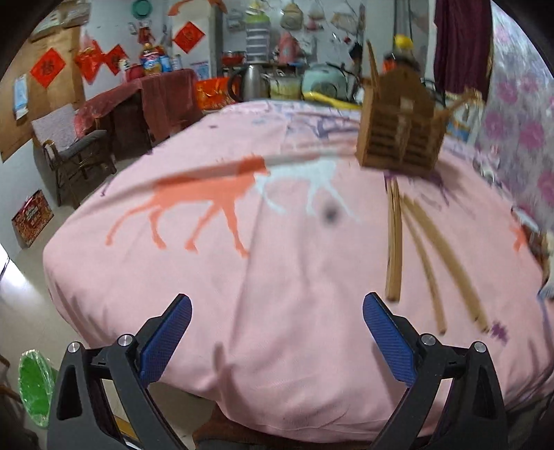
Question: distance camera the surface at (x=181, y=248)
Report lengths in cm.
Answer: 18.8 cm

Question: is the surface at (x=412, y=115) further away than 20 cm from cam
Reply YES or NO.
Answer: YES

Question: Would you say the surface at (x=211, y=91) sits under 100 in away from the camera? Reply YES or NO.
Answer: YES

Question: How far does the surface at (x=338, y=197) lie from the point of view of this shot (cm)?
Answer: 25.5 cm

